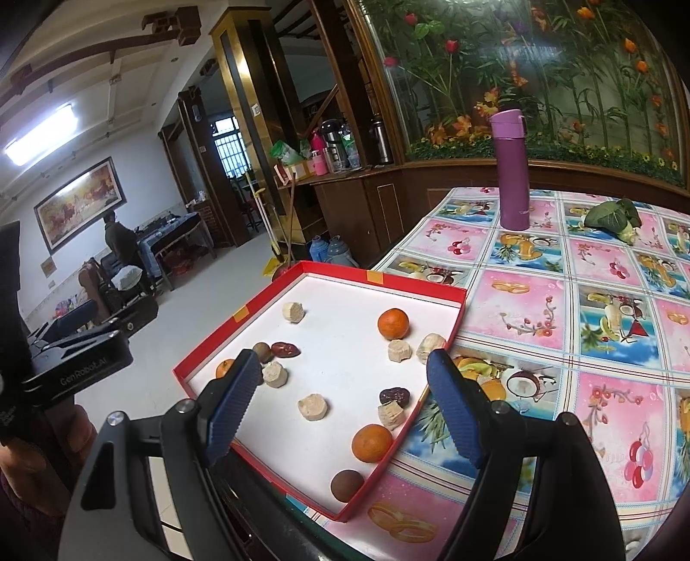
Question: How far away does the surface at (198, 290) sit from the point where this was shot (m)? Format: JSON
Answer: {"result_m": 2.64}

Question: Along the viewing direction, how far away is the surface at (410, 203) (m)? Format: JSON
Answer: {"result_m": 1.51}

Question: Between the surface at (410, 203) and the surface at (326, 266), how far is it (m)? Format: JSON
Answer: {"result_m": 1.28}

